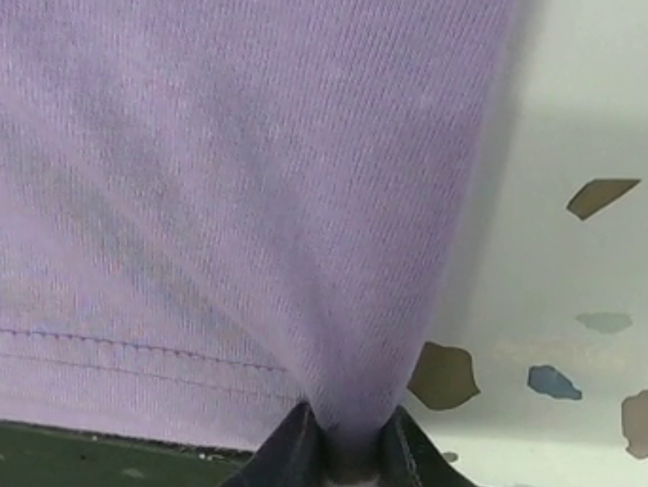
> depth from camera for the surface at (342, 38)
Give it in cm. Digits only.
9.6
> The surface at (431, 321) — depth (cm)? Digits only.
12.8
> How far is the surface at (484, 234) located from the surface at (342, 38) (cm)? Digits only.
3.7
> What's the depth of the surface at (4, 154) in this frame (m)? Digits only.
0.115
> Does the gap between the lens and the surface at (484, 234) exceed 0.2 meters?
No
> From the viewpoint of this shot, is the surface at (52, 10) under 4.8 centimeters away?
No
